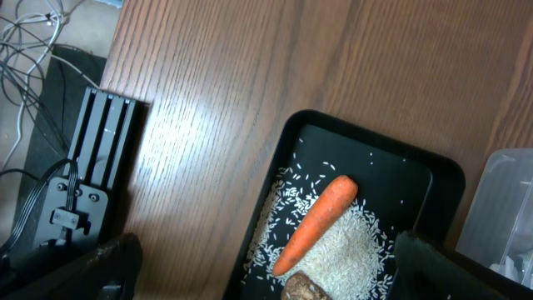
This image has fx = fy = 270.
does the tool need to go right to center on the carrot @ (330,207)
Answer in JSON.
=> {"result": true}
If we only count the gripper's forward direction, how far is the carrot from the fingertips? Answer in centimeters. Answer in JSON.
=> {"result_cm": 15.6}
